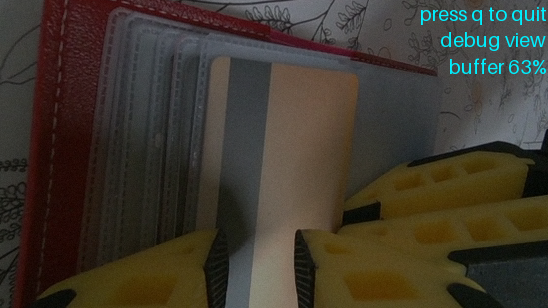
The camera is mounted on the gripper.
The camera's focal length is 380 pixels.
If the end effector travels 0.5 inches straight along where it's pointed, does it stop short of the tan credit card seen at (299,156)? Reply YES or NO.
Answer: YES
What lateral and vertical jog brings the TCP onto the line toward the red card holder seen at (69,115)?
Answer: left 1.5 inches, up 1.4 inches
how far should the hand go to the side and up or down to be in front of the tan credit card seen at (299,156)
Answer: right 0.4 inches, up 0.4 inches
